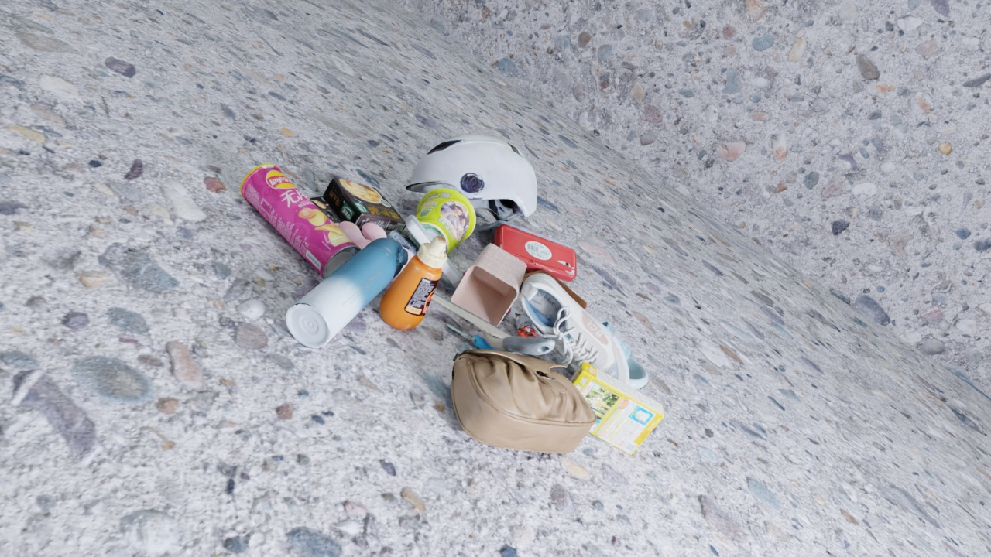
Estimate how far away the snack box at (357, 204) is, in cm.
122.8
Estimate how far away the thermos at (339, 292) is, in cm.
95.4
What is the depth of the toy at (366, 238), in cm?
112.1
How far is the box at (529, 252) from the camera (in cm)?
147.2
